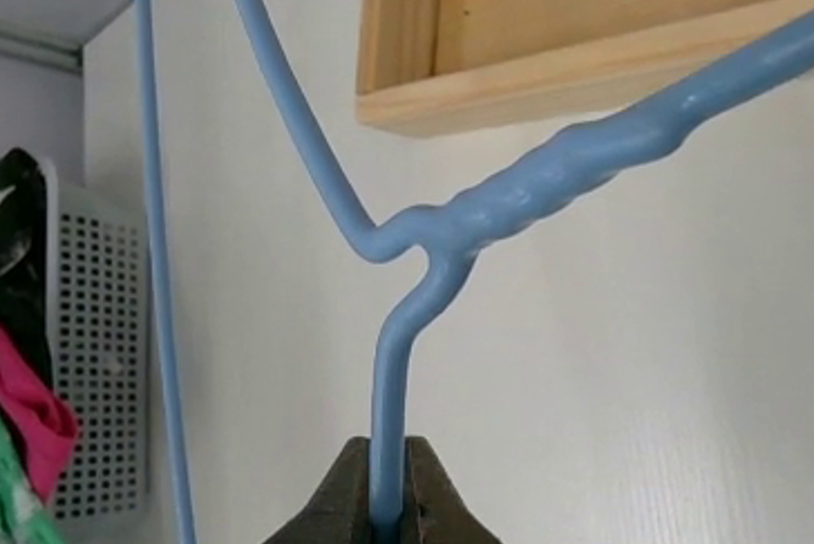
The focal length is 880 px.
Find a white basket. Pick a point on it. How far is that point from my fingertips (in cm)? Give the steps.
Where the fingertips would meet: at (389, 453), depth: about 14.9 cm
White basket: at (95, 272), depth: about 74.2 cm
Ahead = object depth - fingertip depth = 74.2 - 14.9 = 59.3 cm
Right of the fingertips: about -26.5 cm
Down from the fingertips: about -7.3 cm
Straight-line distance = sqrt(ahead^2 + right^2 + down^2) = sqrt(59.3^2 + (-26.5)^2 + (-7.3)^2) = 65.4 cm
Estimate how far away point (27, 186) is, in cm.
69.3
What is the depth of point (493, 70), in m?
0.43
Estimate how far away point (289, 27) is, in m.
0.65
